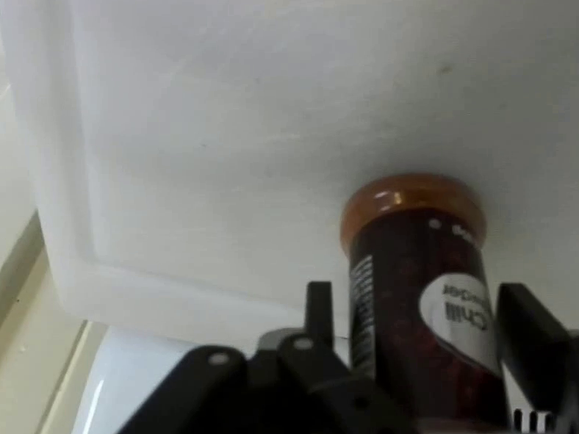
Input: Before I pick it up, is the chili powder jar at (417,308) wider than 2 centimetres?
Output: yep
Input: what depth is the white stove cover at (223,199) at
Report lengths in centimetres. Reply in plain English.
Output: The white stove cover at (223,199) sits 20 centimetres from the camera.
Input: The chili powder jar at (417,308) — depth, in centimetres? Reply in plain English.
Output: The camera is separated from the chili powder jar at (417,308) by 15 centimetres.
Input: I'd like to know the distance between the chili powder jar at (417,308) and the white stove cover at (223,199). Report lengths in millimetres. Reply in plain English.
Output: The white stove cover at (223,199) lies at a distance from the chili powder jar at (417,308) of about 84 millimetres.
